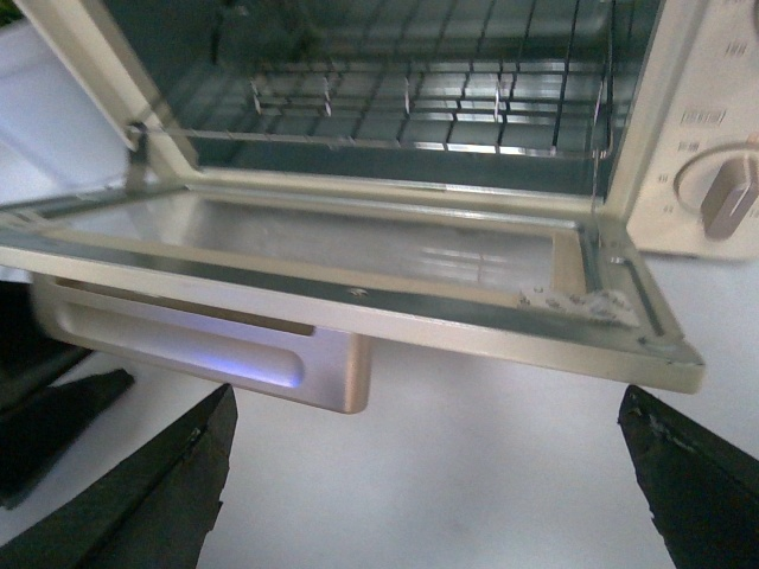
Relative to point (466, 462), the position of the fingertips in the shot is higher.
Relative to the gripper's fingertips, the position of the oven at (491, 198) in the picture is higher.
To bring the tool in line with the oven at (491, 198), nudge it right.
